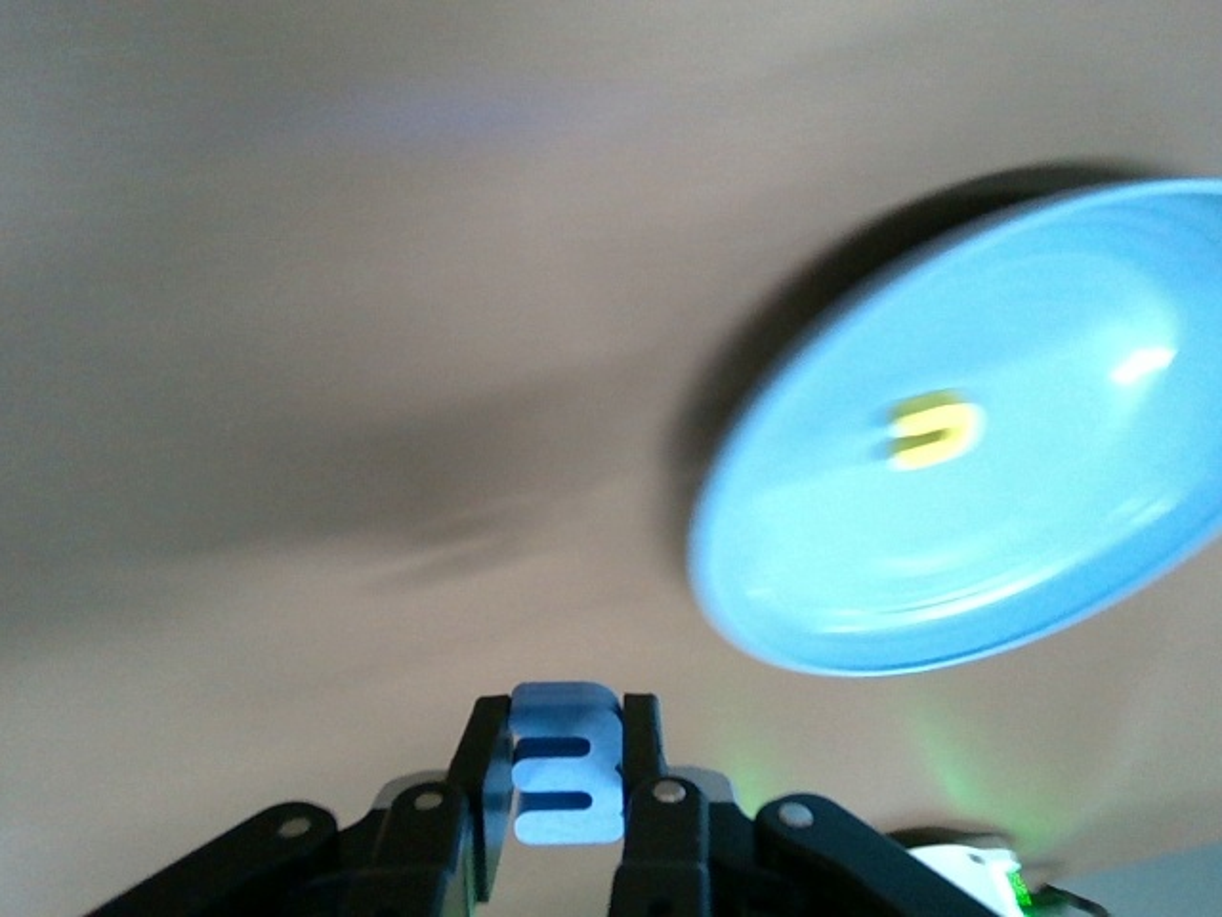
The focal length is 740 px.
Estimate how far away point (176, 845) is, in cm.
34.2
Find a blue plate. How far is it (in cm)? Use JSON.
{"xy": [1068, 533], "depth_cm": 27.2}
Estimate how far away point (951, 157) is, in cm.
17.5
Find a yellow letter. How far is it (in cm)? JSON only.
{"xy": [928, 432], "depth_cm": 22.0}
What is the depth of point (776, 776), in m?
0.402
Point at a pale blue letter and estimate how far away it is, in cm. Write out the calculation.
Pixel: (566, 763)
Opposite edges: (566, 682), (566, 845)
Apparent size = 845 - 682 = 163 px
Physical size: about 3.4 cm
Distance from the camera = focal length * physical size / apparent size = 740 * 3.4 / 163 = 15.4 cm
